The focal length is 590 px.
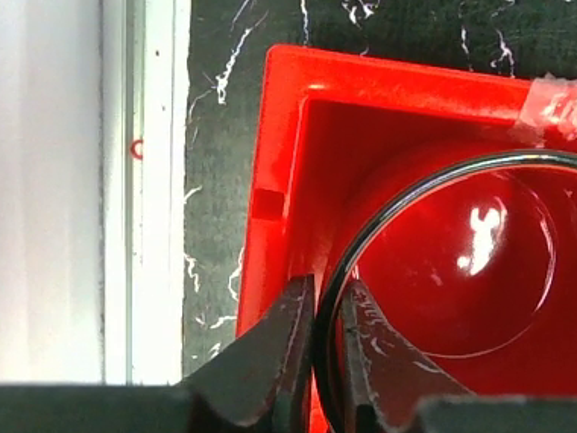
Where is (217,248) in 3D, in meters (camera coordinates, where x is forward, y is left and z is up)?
(0.221, 0.026, -0.012)

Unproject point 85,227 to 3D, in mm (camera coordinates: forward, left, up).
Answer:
(265, 88, -5)

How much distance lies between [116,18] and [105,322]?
14.0cm

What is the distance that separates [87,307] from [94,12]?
0.13 meters

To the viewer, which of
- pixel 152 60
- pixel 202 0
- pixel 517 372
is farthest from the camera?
pixel 152 60

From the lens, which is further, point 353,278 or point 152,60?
point 152,60

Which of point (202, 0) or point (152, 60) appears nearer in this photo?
point (202, 0)

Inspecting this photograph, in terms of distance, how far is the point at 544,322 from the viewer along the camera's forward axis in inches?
7.17

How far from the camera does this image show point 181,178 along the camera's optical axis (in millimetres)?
218

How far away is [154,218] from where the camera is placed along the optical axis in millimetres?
275

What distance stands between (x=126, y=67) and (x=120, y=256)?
8.5cm

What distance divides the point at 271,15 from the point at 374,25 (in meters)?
0.04

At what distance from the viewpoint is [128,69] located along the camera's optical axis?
0.857 ft

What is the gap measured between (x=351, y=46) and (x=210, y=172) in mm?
66

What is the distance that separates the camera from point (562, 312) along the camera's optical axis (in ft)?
0.58

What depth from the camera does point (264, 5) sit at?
0.657 feet

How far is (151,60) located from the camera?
0.848 ft

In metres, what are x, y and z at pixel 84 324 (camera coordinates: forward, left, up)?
(0.273, 0.091, -0.048)

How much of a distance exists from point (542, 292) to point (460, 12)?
3.79 inches

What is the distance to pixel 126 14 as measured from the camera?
256mm

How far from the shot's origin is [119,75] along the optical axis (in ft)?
0.86

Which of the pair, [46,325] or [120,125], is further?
[120,125]

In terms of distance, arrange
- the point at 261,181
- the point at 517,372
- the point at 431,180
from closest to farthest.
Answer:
1. the point at 431,180
2. the point at 261,181
3. the point at 517,372
